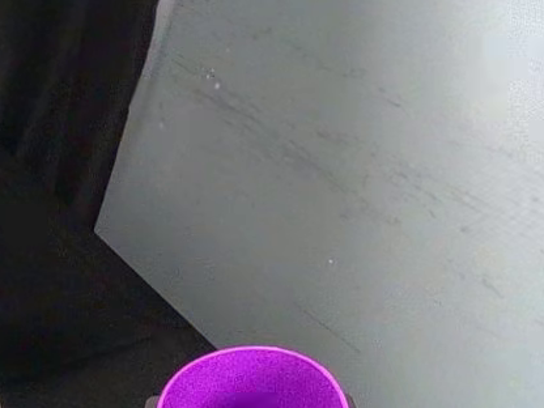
The depth of the spot at pixel column 335, row 361 is 76.2 cm.
Of the spot at pixel column 243, row 120 and the spot at pixel column 41, row 190, the one in front from the camera's view is the spot at pixel column 41, row 190.
In camera coordinates, the spot at pixel column 280, row 332 has a depth of 80.8 cm.
The 3D distance between the spot at pixel column 294, row 46 and the spot at pixel column 28, row 86 comes to 42.9 cm.
The spot at pixel column 28, row 334 lies at roughly 42.2 cm from the camera.
